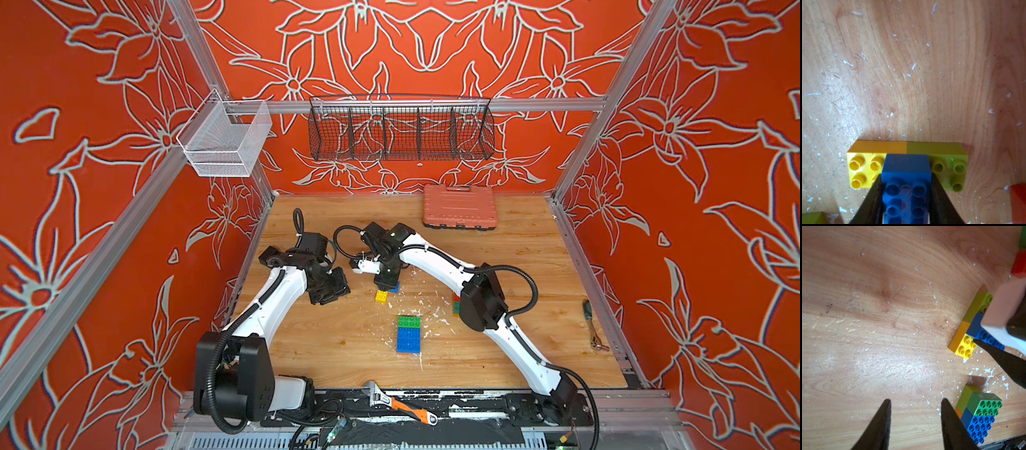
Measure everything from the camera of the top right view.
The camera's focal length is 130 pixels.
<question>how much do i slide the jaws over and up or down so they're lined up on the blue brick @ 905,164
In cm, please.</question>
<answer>left 0.1, then up 2.2</answer>
